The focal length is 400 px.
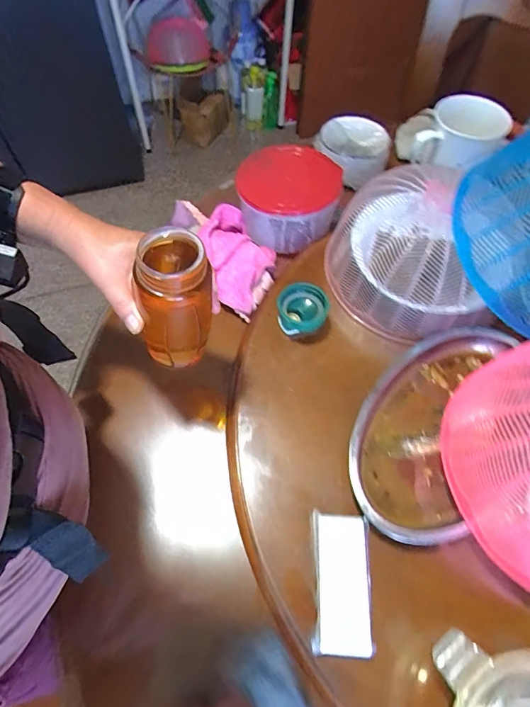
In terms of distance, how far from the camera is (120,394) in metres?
0.51

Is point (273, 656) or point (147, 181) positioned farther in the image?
point (147, 181)

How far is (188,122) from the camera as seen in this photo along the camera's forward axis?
6.100ft

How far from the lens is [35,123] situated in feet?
4.76

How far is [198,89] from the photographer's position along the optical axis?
1.77 meters

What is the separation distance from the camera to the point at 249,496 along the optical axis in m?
0.42

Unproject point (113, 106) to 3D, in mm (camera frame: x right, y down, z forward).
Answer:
(-563, -919, 1498)

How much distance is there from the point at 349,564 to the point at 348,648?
65 millimetres

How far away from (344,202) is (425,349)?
1.285ft

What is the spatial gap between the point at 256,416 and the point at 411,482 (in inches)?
7.22

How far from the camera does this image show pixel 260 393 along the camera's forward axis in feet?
1.58

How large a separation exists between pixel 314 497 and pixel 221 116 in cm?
184.9

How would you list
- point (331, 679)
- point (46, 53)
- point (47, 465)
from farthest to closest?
point (46, 53)
point (331, 679)
point (47, 465)

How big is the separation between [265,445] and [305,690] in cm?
22.5

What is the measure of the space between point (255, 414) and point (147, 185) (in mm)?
1694

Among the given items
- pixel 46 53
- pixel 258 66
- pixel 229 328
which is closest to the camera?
pixel 229 328

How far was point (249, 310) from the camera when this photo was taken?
1.842ft

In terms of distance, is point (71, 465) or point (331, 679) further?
point (331, 679)

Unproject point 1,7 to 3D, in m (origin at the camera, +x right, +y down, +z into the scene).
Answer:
(-0.812, -1.068, 1.242)

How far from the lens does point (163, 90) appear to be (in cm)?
190.8

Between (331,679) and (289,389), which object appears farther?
(289,389)

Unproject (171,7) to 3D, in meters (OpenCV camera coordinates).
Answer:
(-0.355, -1.309, 1.522)

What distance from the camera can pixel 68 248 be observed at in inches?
13.97
